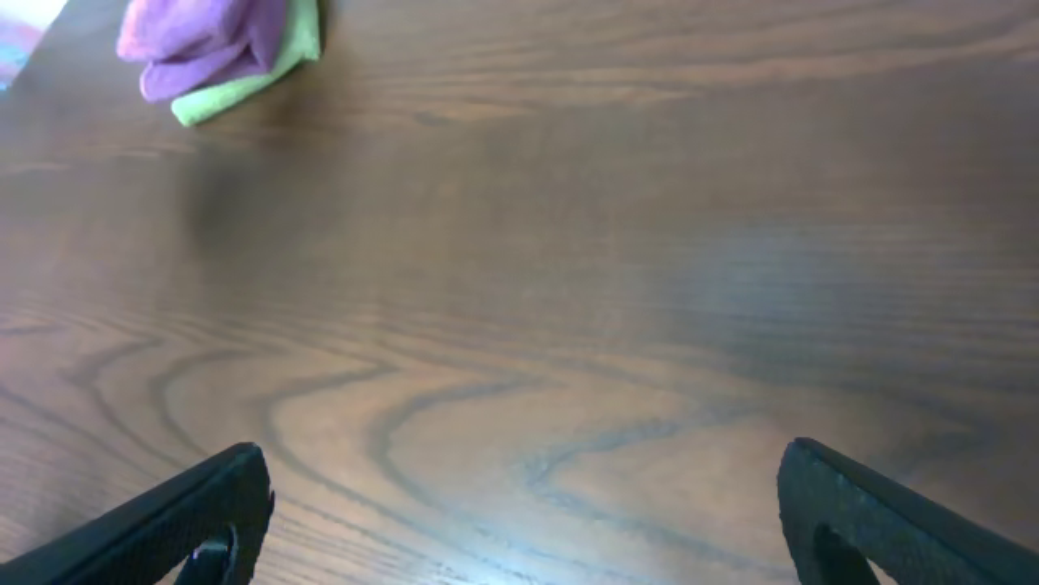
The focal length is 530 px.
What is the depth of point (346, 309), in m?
0.350
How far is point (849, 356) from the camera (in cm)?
23.0
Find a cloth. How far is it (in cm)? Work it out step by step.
Pixel: (206, 41)
Edges: (117, 51), (276, 51)
Apparent size = 276 - 117 = 159 px
True size ≈ 13.2 cm
Depth = focal length · true size / apparent size = 530 · 13.2 / 159 = 44.0 cm
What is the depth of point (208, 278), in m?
0.417
